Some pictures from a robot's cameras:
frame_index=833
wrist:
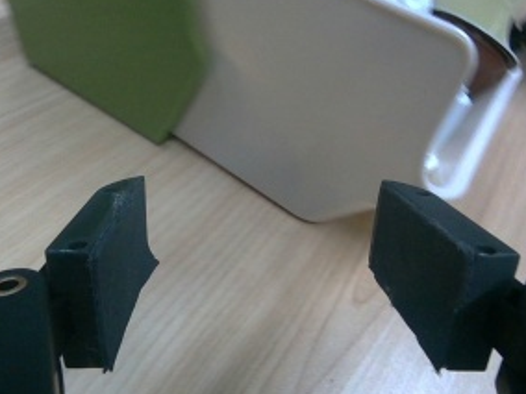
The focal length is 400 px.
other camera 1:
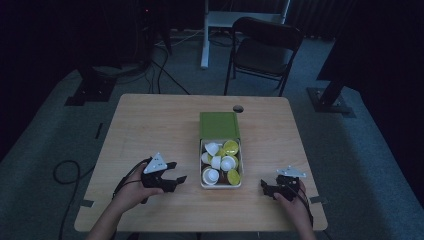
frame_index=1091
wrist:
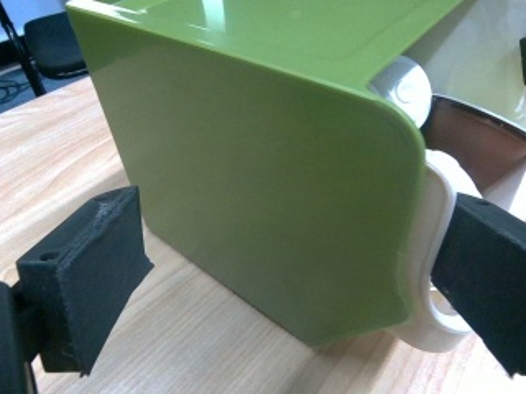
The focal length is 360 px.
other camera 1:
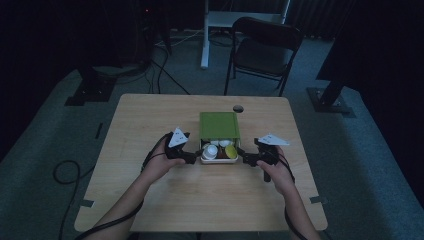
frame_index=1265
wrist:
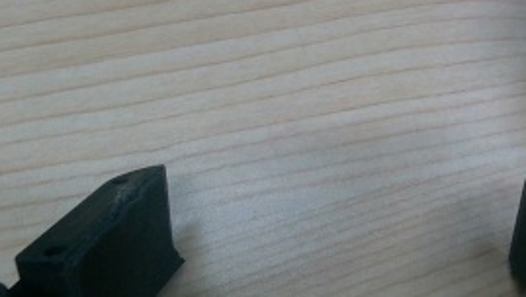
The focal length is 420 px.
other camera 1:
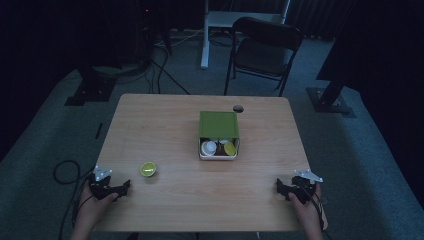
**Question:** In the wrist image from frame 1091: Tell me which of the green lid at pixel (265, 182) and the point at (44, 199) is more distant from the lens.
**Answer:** The point at (44, 199).

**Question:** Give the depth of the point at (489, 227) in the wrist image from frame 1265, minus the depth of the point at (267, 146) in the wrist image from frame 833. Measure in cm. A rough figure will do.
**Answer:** -9 cm.

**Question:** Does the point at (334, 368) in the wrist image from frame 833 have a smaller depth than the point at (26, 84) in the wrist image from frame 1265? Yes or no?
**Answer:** No.

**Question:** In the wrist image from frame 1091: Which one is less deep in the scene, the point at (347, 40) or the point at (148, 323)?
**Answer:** The point at (347, 40).

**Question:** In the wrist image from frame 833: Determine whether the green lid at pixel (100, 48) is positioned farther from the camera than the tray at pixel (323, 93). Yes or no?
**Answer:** Yes.

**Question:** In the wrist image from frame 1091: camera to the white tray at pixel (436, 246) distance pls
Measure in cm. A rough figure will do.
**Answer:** 8 cm.

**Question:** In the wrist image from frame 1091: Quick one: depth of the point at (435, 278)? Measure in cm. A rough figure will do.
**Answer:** 9 cm.

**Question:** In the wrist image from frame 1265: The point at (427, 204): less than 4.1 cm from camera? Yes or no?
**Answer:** No.

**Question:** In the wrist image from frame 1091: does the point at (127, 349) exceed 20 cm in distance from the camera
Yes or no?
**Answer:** No.

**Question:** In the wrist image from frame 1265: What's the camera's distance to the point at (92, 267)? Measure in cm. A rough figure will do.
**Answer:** 6 cm.

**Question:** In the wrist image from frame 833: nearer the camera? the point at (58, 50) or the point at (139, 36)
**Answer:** The point at (139, 36).

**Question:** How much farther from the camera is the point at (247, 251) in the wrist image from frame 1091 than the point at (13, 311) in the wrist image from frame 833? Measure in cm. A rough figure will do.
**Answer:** 9 cm.

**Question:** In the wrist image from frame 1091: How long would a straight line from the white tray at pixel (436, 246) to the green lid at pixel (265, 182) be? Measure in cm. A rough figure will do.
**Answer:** 5 cm.

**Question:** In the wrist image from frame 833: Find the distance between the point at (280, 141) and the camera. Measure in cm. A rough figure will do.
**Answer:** 18 cm.

